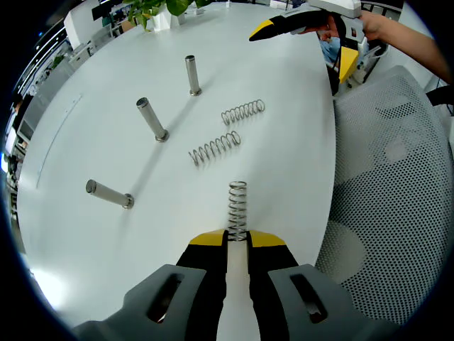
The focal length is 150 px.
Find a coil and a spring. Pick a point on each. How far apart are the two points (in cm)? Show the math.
Coil: pixel (215, 147), depth ≈ 15.5 cm
Spring: pixel (235, 114), depth ≈ 17.1 cm
Gap in the image plane ≈ 4.8 cm
Depth gap = 17.1 − 15.5 = 1.6 cm
Distance = √(gap in the image plane² + depth gap²) = √(4.8² + 1.6²) = 5.1 cm
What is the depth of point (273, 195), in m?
0.138
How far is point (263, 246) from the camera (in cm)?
8.2
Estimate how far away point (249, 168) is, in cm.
14.7
